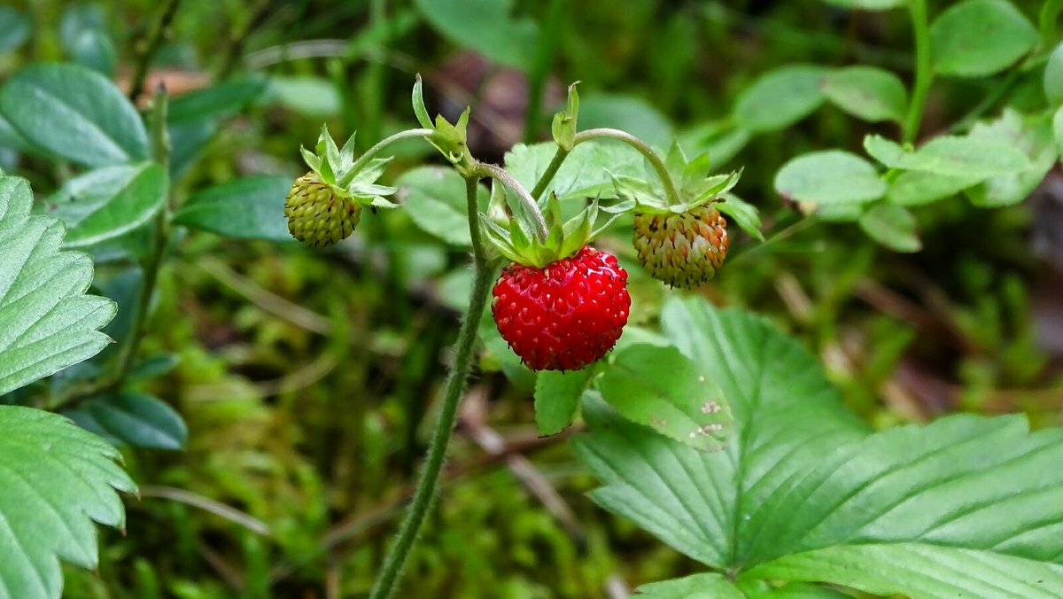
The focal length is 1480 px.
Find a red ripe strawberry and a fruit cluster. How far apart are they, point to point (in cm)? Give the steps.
Red ripe strawberry: pixel (562, 310), depth ≈ 13.6 cm
Fruit cluster: pixel (533, 237), depth ≈ 13.8 cm
Difference across the image ≈ 0.7 cm
Depth difference = 13.8 − 13.6 = 0.2 cm
Total distance = √(difference across the image² + depth difference²) = √(0.7² + 0.2²) = 0.7 cm
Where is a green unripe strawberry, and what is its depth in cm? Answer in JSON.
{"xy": [334, 192], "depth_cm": 13.7}
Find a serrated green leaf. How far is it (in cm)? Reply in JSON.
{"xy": [753, 450], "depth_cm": 17.0}
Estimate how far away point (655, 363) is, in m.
0.157
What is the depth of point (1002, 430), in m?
0.161
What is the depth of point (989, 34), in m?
0.183
